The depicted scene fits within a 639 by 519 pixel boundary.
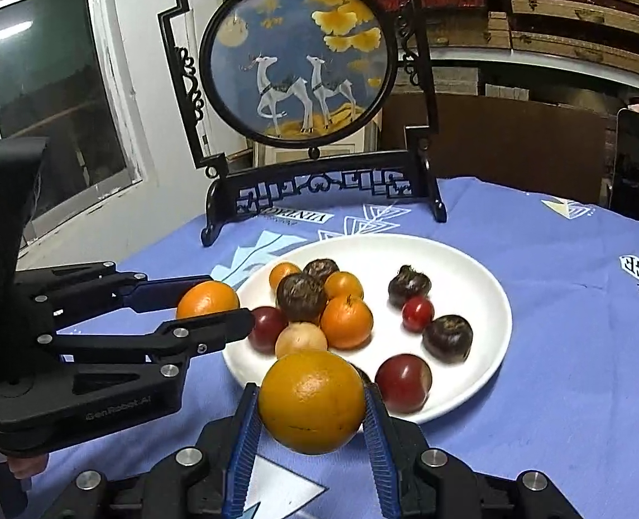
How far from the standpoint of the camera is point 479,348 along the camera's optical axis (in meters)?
0.248

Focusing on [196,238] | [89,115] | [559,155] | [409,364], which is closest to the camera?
[409,364]

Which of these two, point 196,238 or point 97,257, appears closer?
point 196,238

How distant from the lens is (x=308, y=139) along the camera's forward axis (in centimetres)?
52.7

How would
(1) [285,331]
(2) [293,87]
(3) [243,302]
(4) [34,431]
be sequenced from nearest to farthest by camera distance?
(4) [34,431] → (1) [285,331] → (3) [243,302] → (2) [293,87]

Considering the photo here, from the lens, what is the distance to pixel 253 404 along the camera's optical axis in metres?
0.101

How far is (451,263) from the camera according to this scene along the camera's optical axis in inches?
13.51

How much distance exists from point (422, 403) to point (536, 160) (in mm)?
1066

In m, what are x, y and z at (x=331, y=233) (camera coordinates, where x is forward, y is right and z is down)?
(0.505, 0.017, -0.039)

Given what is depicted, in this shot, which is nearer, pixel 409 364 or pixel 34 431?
pixel 34 431

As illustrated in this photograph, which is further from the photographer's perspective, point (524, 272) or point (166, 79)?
point (166, 79)

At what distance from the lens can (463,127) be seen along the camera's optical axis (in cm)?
106.5

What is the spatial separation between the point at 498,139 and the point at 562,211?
2.110ft

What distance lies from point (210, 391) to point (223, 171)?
402 mm

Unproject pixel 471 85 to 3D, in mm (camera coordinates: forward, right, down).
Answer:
(1021, 531, -633)

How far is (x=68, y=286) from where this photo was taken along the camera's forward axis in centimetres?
14.9

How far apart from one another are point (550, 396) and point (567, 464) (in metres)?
0.062

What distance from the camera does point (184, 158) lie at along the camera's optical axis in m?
1.411

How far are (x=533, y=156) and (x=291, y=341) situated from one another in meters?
1.078

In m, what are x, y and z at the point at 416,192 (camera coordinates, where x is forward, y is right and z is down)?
(0.561, 0.163, -0.117)

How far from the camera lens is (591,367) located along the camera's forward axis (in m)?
0.215

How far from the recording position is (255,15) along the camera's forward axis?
1.416ft

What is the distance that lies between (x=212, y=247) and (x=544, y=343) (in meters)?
0.476
